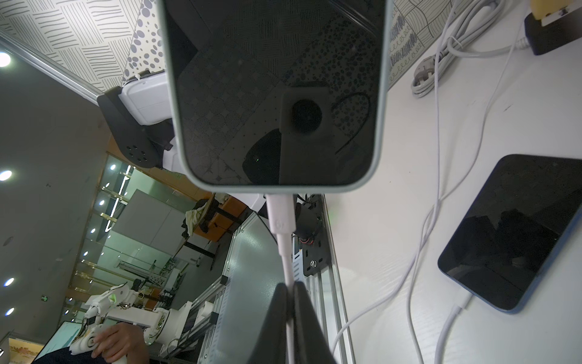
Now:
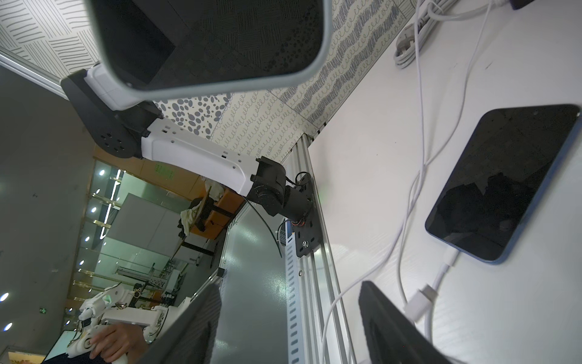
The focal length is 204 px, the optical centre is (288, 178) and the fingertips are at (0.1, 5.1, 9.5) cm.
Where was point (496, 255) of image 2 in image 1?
[511, 305]
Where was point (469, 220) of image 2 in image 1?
[479, 254]
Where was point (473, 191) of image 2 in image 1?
[485, 224]
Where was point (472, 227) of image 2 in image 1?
[482, 261]
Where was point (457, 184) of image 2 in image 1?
[469, 216]
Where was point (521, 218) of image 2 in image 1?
[538, 270]
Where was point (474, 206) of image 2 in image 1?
[485, 240]
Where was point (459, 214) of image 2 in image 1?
[469, 247]
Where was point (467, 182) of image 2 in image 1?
[479, 215]
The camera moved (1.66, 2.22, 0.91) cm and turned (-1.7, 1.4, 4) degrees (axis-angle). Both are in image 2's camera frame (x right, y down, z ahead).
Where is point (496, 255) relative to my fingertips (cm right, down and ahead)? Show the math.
Match in image 1: (511, 305)
Lens distortion: small, but non-square pixels can throw off triangulation
Depth by eye ≈ 17.9 cm
Right of the camera ≈ 18.3 cm
Down from the camera ≈ 6.4 cm
From the fingertips = (right, down, depth) - fingertips = (18.3, 6.4, 17.9) - (0.1, 5.1, 9.5) = (18.2, 1.3, 8.4) cm
Between the fingers? no
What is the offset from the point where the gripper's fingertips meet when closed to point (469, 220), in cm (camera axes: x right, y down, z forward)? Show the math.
Match in image 1: (479, 254)
Lens distortion: small, but non-square pixels can throw off triangulation
Depth by eye ≈ 20.6 cm
Right of the camera ≈ 18.4 cm
Down from the camera ≈ 4.1 cm
From the fingertips = (right, down, depth) - fingertips = (18.4, 4.1, 20.6) - (0.1, 5.1, 9.5) = (18.3, -1.0, 11.1) cm
Between the fingers? no
